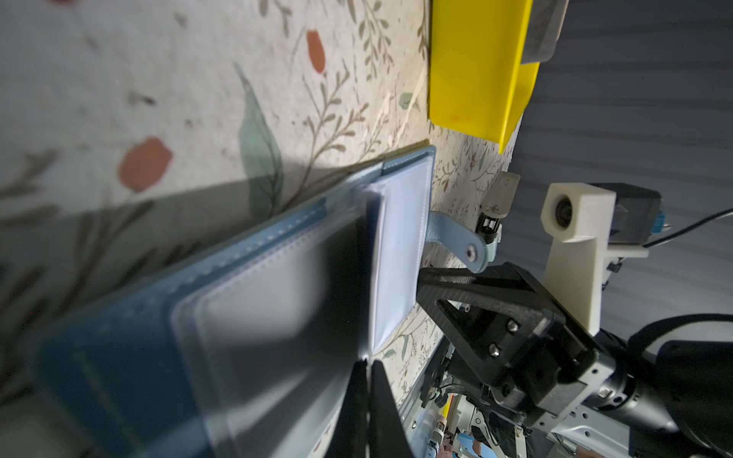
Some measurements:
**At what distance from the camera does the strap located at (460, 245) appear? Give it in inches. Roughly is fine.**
6 inches

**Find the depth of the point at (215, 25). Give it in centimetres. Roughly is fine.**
5 centimetres

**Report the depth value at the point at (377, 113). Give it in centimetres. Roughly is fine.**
10 centimetres

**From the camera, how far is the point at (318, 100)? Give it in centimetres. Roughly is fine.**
8 centimetres

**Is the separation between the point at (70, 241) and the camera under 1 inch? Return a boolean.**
false

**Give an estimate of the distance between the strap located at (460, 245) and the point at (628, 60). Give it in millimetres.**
615 millimetres

